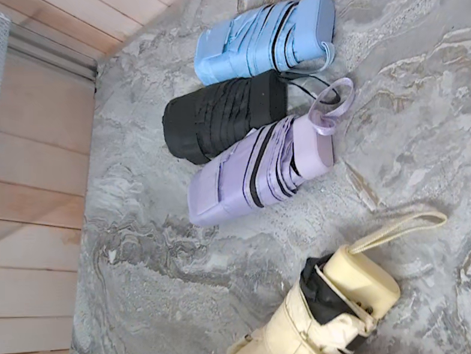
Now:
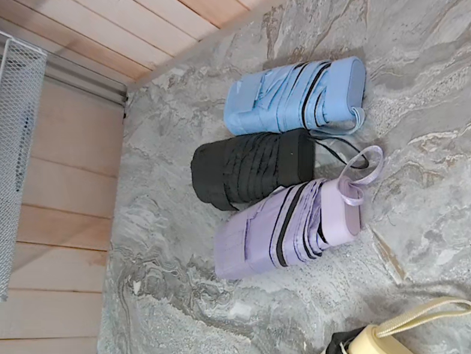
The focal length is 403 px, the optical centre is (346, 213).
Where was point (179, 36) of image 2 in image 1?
[148, 2]
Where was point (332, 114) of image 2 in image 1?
[302, 51]
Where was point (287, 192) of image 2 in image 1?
[259, 132]
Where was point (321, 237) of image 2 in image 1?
[295, 170]
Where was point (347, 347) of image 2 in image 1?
[321, 268]
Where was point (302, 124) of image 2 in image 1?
[272, 65]
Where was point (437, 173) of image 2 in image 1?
[407, 97]
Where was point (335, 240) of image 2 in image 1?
[308, 172]
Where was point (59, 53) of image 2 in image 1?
[23, 24]
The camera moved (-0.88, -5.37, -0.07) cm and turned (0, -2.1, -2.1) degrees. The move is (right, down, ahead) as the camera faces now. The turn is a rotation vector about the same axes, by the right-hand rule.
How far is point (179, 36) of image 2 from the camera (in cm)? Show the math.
Match in image 1: (148, 2)
Lens distortion: small, but non-square pixels can throw off triangulation
Depth ≈ 60.7 cm
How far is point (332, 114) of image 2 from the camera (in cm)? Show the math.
Match in image 1: (302, 51)
Lens distortion: small, but non-square pixels can throw off triangulation
Depth ≈ 36.4 cm
